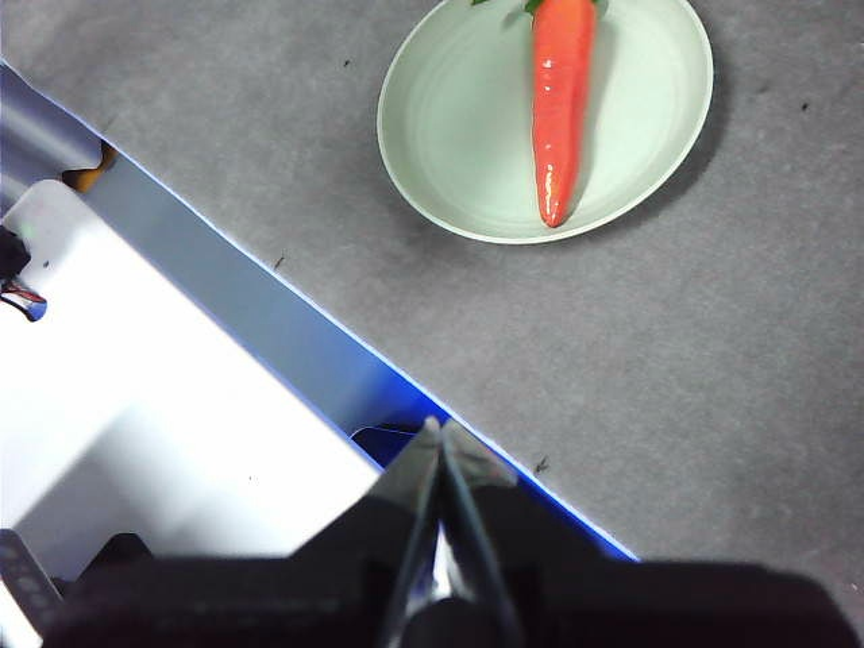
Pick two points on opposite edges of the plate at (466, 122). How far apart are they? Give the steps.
True size ~ 19.3 cm
Edges: (378, 122), (704, 122)
Size in pixels = 704 - 378 = 326 px
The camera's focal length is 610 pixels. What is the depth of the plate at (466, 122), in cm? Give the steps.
Distance = focal length * true size / size in pixels = 610 * 19.3 / 326 = 36.1 cm
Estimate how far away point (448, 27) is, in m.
0.410
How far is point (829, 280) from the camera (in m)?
0.310
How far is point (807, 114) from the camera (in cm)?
33.8
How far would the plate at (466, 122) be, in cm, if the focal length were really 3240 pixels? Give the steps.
Distance = focal length * true size / size in pixels = 3240 * 19.3 / 326 = 191.8 cm
